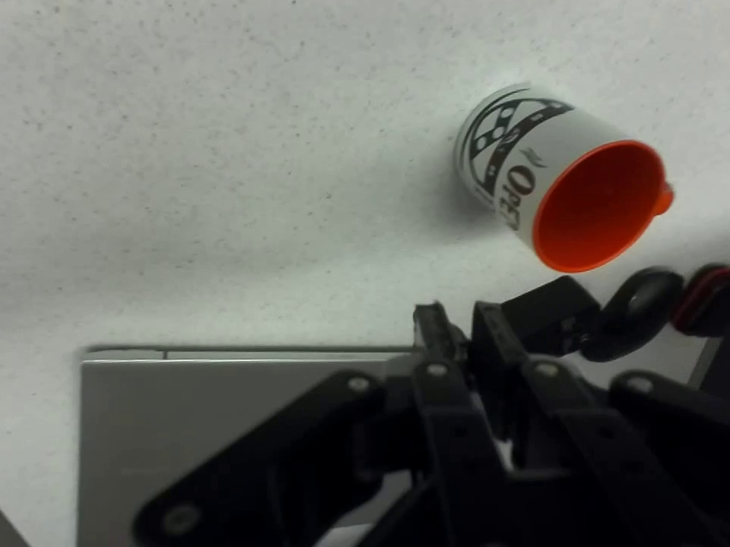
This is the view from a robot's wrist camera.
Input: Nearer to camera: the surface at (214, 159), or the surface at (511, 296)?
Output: The surface at (214, 159)
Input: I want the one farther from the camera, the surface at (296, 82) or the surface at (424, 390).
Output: The surface at (296, 82)
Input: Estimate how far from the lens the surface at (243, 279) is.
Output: About 0.370 m
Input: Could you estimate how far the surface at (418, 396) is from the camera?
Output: About 0.118 m
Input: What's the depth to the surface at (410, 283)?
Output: About 0.417 m
